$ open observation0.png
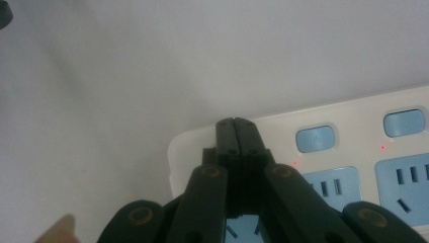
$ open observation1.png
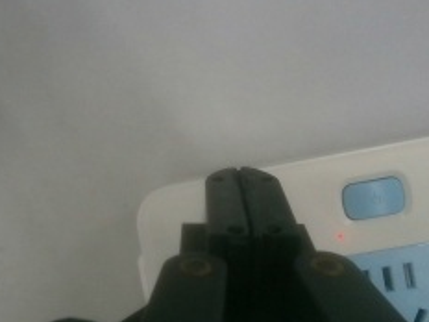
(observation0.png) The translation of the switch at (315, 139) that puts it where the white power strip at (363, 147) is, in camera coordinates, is 23 millimeters right, 4 millimeters down and 1 millimeter back.
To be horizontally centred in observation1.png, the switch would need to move left.
